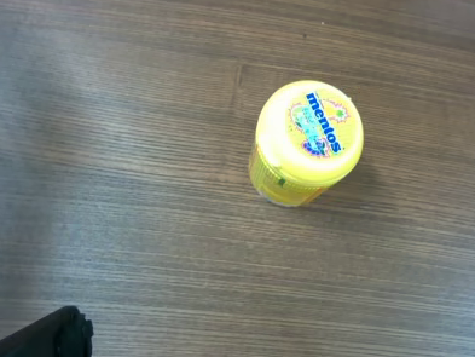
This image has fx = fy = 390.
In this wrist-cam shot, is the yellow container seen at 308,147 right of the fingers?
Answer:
Yes.
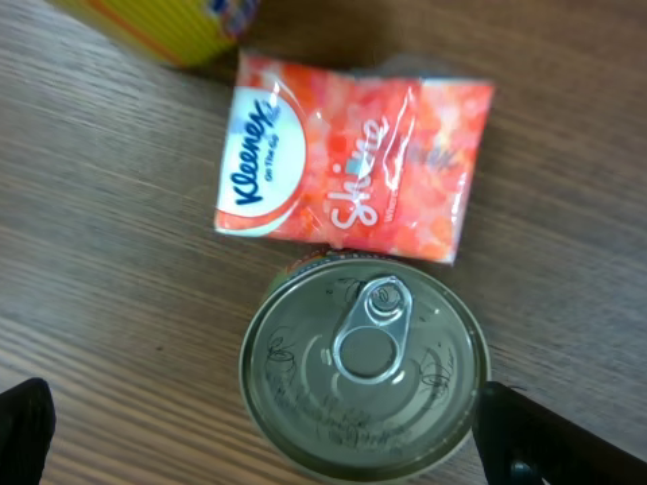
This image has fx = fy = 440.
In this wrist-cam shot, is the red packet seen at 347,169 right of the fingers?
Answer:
Yes.
